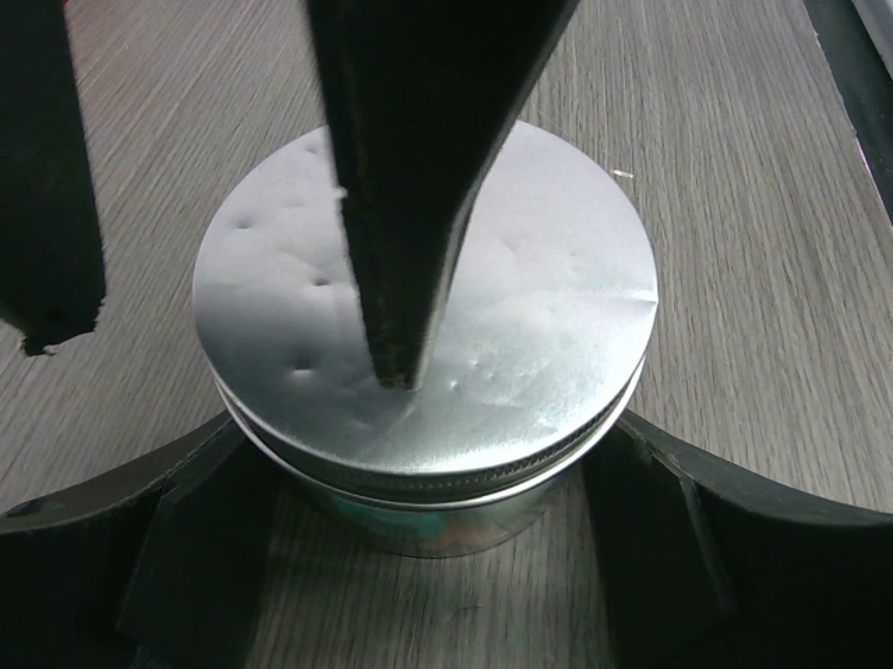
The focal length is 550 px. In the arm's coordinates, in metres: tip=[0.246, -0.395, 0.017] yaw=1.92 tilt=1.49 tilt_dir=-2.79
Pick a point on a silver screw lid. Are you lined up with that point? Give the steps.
Silver screw lid: pixel (509, 310)
Spot straight below the gripper: (436, 415)
Offset right in the image ≈ 0.016 m
Offset up in the image ≈ -0.015 m, after correcting for the viewing angle (in raw pixels, the point is above the landing spot)
Image right, in the arm's axes = (cos(yaw), sin(yaw)) = (cos(1.92), sin(1.92)) = (-0.342, 0.940)
Image up, in the arm's axes = (-sin(yaw), cos(yaw)) = (-0.940, -0.342)
Move = offset right × image right + offset up × image up = 0.016 × (-0.342, 0.940) + (-0.015) × (-0.940, -0.342) = (0.009, 0.020) m
Target = tip + move = (0.246, -0.395) + (0.009, 0.020) = (0.255, -0.375) m
Length of the move = √(0.009² + 0.020²) = 0.022 m
Lined up (within 0.02 m)? 0.022 ≥ 0.02, so no
